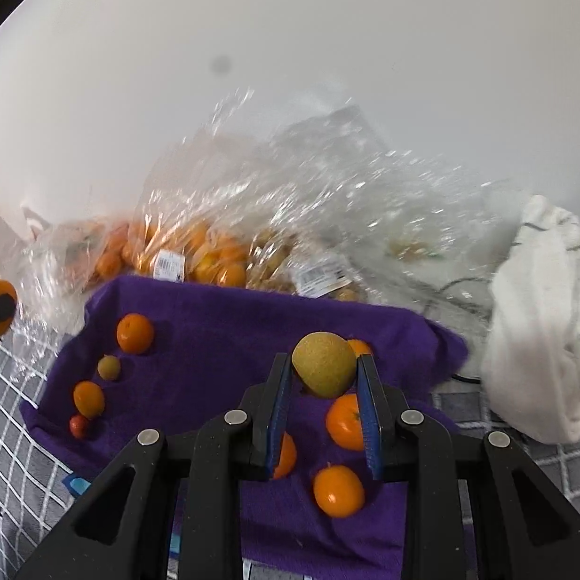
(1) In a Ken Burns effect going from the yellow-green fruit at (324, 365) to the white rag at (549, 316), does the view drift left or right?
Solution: right
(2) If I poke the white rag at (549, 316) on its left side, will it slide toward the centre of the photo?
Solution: no
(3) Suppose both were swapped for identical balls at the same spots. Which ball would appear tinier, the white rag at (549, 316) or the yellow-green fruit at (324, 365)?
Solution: the white rag
